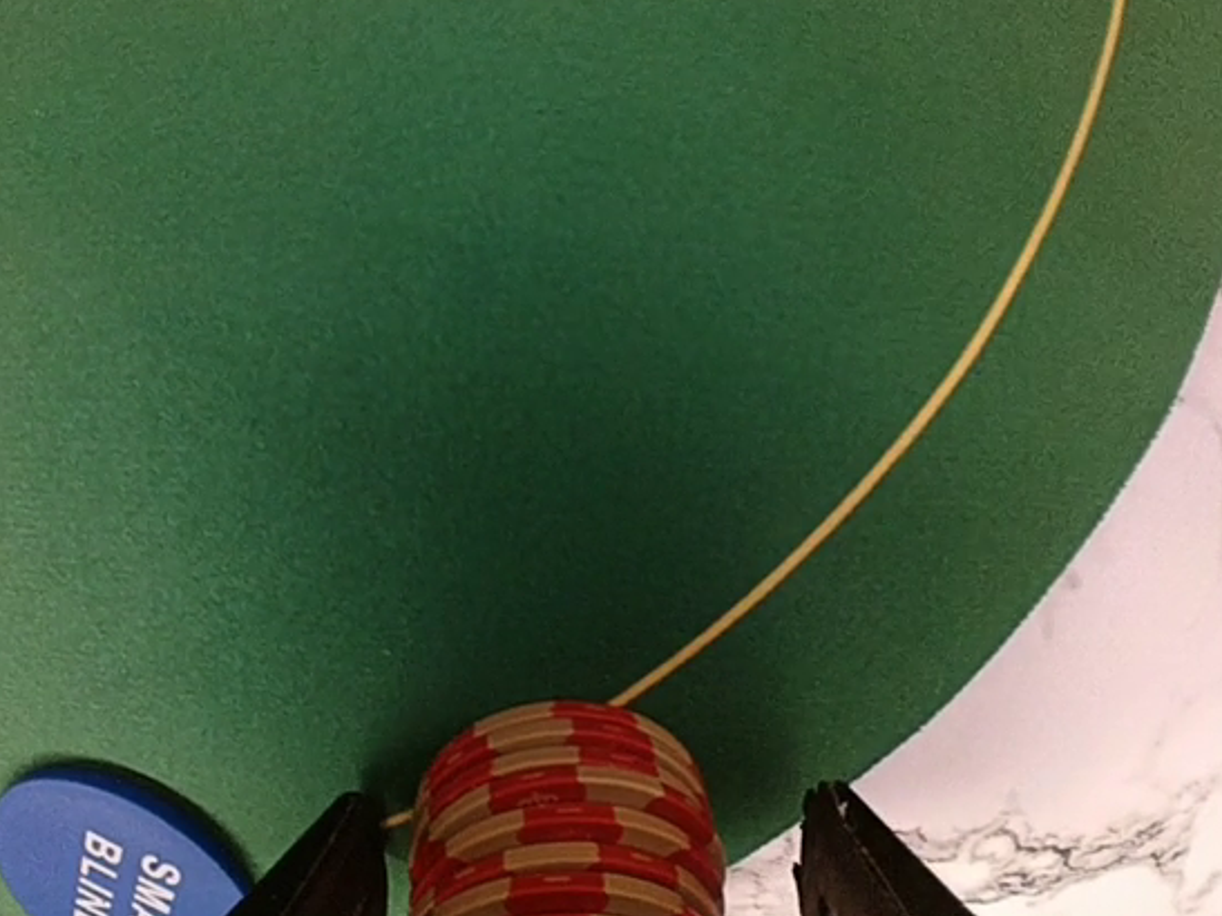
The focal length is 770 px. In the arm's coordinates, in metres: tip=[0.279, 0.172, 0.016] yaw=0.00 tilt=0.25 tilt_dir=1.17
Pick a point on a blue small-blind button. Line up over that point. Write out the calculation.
Blue small-blind button: at (121, 874)
Going straight down, the gripper lands at: (595, 833)
Offset right in the image ≈ -0.073 m
Offset up in the image ≈ -0.011 m
Image right, in the arm's axes = (cos(yaw), sin(yaw)) = (cos(0.00), sin(0.00)) = (1.000, 0.000)
Image up, in the arm's axes = (-sin(yaw), cos(yaw)) = (0.000, 1.000)
Move = offset right × image right + offset up × image up = -0.073 × (1.000, 0.000) + (-0.011) × (0.000, 1.000) = (-0.073, -0.011) m
New position = tip + move = (0.279, 0.172) + (-0.073, -0.011) = (0.206, 0.161) m
Distance to move = √((-0.073)² + (-0.011)²) = 0.074 m
Lined up already (within 0.02 m)? 0.074 ≥ 0.02, so no
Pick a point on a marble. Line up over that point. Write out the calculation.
Marble: at (1113, 794)
Going straight down, the gripper lands at: (595, 833)
Offset right in the image ≈ 0.103 m
Offset up in the image ≈ -0.022 m (as if seen from straight overhead; perspective puts the point's pixel above the landing spot)
Image right, in the arm's axes = (cos(yaw), sin(yaw)) = (cos(0.00), sin(0.00)) = (1.000, 0.000)
Image up, in the arm's axes = (-sin(yaw), cos(yaw)) = (0.000, 1.000)
Move = offset right × image right + offset up × image up = 0.103 × (1.000, 0.000) + (-0.022) × (0.000, 1.000) = (0.103, -0.022) m
New position = tip + move = (0.279, 0.172) + (0.103, -0.022) = (0.382, 0.150) m
Distance to move = √(0.103² + (-0.022)²) = 0.105 m
Lined up already (within 0.02 m)? 0.105 ≥ 0.02, so no
